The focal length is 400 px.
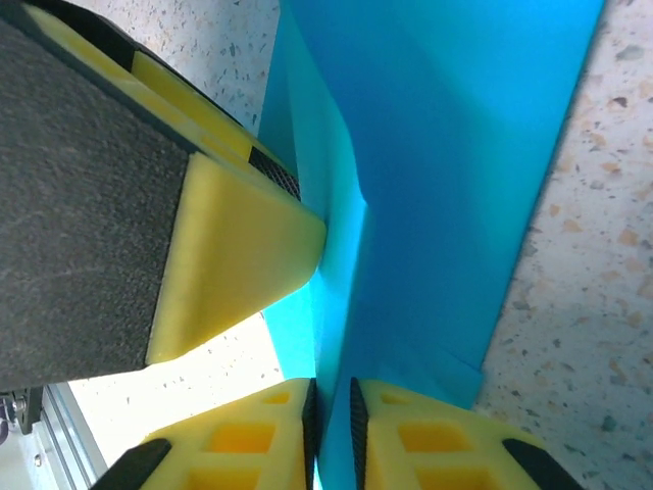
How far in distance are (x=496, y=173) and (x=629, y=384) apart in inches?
1.86

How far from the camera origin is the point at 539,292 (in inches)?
3.25

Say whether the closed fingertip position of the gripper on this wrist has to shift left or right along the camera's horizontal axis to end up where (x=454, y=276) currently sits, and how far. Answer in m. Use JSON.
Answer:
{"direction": "right", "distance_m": 0.028}

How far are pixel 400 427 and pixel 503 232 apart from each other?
0.149ft

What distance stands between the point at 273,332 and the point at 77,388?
23.1 cm

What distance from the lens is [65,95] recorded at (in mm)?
48

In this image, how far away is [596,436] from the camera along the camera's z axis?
77 millimetres

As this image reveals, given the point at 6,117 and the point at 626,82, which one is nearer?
the point at 6,117

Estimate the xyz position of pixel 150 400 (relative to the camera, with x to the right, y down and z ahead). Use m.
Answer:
(-0.092, 0.079, 0.206)

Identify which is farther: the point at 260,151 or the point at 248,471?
the point at 260,151

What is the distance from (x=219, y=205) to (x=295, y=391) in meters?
0.042

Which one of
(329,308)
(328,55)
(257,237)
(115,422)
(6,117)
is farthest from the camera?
(115,422)

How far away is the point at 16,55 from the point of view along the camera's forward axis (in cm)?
4.5

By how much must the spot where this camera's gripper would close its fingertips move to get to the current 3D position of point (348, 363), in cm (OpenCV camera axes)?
(0.4, -0.2, 2.0)

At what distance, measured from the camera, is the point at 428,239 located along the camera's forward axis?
0.317ft

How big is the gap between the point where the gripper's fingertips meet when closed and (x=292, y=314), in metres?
0.041

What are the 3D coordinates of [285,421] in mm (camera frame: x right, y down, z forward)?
(-7, 30, 69)

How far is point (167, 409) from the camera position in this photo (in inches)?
7.61

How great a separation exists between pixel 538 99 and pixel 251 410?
0.082 metres

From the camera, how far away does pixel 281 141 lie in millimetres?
130

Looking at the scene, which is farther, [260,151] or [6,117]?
[260,151]

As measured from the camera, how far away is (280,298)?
84 millimetres

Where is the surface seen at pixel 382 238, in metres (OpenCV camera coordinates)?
(0.014, -0.003, 0.104)

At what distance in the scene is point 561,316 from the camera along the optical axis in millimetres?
80

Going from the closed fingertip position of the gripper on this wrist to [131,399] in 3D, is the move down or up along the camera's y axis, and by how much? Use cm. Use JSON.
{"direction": "down", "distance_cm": 4.9}

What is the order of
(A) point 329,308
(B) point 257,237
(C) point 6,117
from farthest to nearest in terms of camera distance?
(A) point 329,308 > (B) point 257,237 > (C) point 6,117

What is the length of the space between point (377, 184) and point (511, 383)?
0.187 ft
